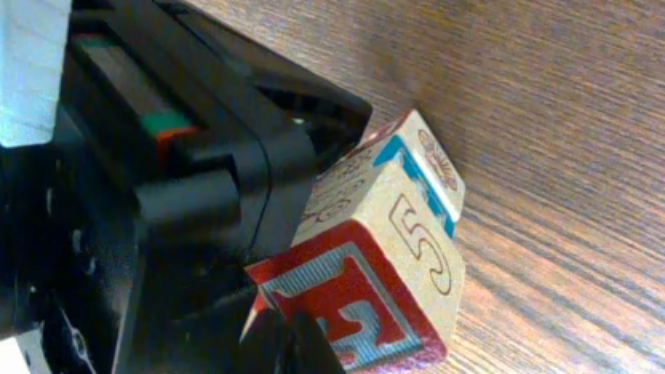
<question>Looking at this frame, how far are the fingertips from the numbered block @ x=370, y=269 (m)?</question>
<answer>0.021 metres</answer>
